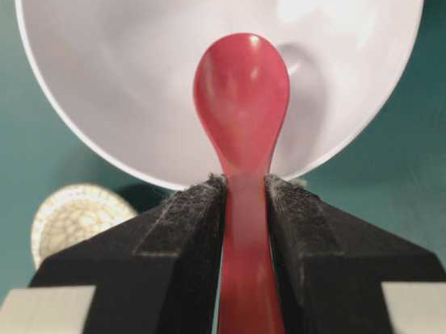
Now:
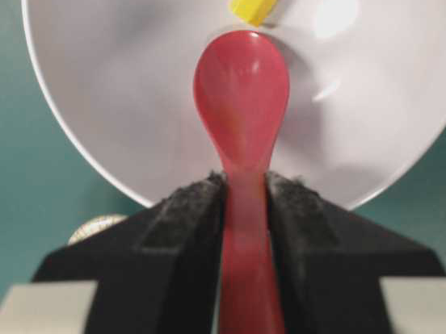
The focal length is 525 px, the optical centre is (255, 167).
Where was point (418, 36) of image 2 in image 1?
[368, 29]
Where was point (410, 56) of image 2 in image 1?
[361, 46]
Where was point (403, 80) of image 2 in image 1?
[353, 67]
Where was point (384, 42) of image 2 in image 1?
[340, 35]
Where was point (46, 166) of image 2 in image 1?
[24, 139]
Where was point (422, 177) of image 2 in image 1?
[373, 164]
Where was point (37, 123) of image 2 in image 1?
[18, 97]
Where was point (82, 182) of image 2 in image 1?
[57, 156]
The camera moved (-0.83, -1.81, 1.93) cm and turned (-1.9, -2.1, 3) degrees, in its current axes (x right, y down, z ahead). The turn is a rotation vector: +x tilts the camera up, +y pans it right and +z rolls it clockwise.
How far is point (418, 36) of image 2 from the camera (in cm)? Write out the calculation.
Match in image 1: (368, 29)
Lens distortion: small
With the camera's turn undone = (368, 29) rotated by (1.9, 2.1, -3) degrees = (381, 3)
Shift in x = 381 - 418 = -37 px
Pixels from centre = 381 - 255 = 126 px
Depth = (focal length * move right - pixels from centre * move ahead) / shift = (525 * (-0.83) - 126 * 1.93) / (-37) = (-435.75 - 243.18) / (-37) = -678.93 / (-37) = 18.3 cm
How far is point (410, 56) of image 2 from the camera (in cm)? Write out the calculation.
Match in image 1: (361, 46)
Lens distortion: small
With the camera's turn undone = (361, 46) rotated by (1.9, 2.1, -3) degrees = (375, 20)
Shift in y = 20 - 56 = -36 px
Pixels from centre = 20 - 167 = -147 px
Depth = (focal length * move down - pixels from centre * move ahead) / shift = (525 * (-1.81) - (-147) * 1.93) / (-36) = (-950.25 - (-283.71)) / (-36) = -666.54 / (-36) = 18.5 cm
